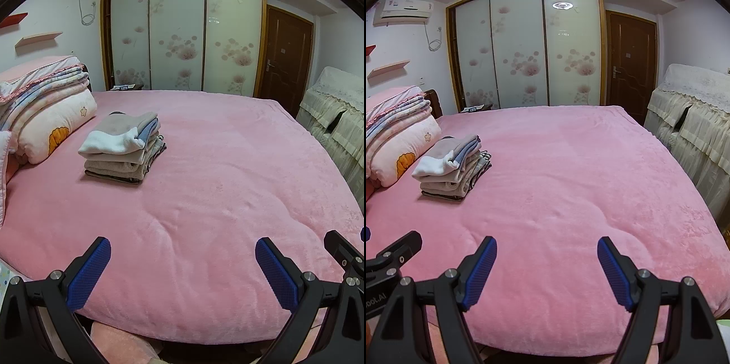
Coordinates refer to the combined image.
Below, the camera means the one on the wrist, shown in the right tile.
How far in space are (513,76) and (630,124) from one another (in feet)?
5.515

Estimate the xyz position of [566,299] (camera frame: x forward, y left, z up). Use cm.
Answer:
(28.6, -3.8, -23.5)

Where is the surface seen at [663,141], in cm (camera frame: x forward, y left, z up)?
(132.1, -108.8, 40.3)

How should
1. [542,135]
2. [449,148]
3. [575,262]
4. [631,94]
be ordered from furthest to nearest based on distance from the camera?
[631,94]
[542,135]
[449,148]
[575,262]

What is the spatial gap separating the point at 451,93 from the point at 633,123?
235.4 centimetres

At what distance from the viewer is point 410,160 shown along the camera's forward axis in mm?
776

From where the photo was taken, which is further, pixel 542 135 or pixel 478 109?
pixel 478 109

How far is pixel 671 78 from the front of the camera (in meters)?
1.257

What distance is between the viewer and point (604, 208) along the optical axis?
476 millimetres

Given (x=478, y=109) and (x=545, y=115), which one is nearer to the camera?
(x=545, y=115)

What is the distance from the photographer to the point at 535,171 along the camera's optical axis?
64.6cm

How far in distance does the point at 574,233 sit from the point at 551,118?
0.985 meters

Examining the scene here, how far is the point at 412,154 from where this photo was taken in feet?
2.576

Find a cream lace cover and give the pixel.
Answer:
(714, 111)

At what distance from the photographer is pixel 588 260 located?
35.2 cm

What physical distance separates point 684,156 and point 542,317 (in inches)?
56.25

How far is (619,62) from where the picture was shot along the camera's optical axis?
2090 mm

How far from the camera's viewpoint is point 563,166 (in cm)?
65.8
